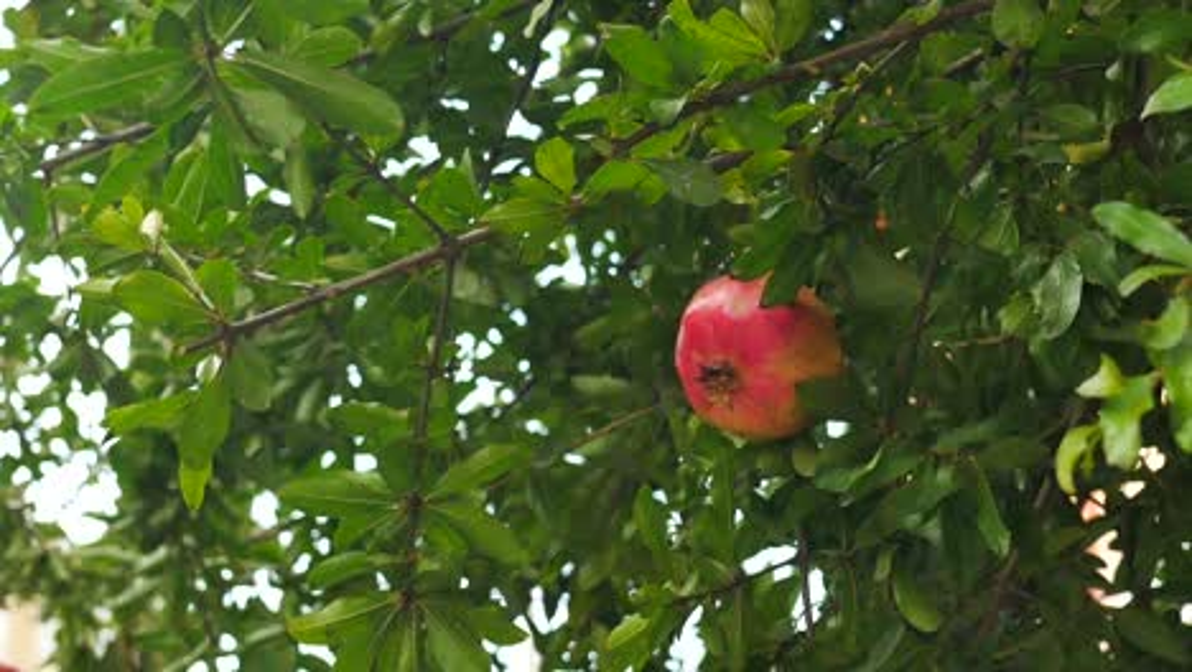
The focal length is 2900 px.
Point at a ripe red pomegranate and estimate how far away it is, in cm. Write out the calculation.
Pixel: (752, 357)
Endpoints: (676, 352), (841, 362)
Span in pixels = sqrt((841 - 676)**2 + (362 - 352)**2) = 165 px
Physical span ~ 7.7 cm
Distance = focal length * physical span / span in pixels = 2900 * 7.7 / 165 = 135.3 cm
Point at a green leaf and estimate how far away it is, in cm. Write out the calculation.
Pixel: (327, 92)
Endpoints: (238, 54), (403, 126)
Span in pixels = sqrt((403 - 238)**2 + (126 - 54)**2) = 180 px
Physical span ~ 7.6 cm
Distance = focal length * physical span / span in pixels = 2900 * 7.6 / 180 = 122.4 cm
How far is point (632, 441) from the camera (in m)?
1.47
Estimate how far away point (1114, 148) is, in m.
1.24
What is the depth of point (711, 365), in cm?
135.2
